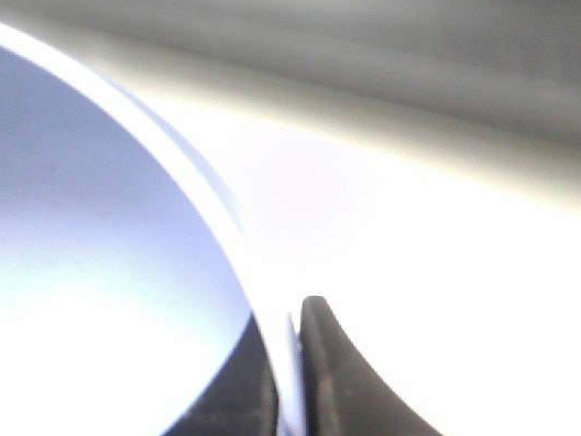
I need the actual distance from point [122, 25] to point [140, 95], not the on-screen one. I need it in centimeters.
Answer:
5.3 cm.
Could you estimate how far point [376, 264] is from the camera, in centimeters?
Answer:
37.2 cm.
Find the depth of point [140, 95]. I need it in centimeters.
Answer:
42.0 cm.
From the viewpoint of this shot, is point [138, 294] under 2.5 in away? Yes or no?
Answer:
No.
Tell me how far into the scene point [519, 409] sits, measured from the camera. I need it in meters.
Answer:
0.355 m.
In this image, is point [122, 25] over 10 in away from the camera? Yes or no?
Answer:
Yes.
